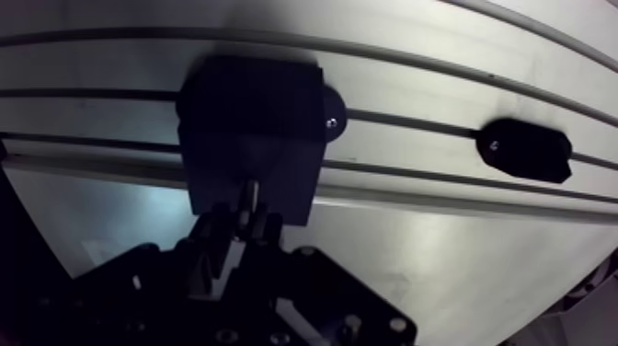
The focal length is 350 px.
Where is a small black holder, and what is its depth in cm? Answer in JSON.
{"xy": [260, 110], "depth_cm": 17.8}
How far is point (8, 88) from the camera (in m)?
0.215
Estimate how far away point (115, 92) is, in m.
0.234
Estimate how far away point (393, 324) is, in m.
0.093
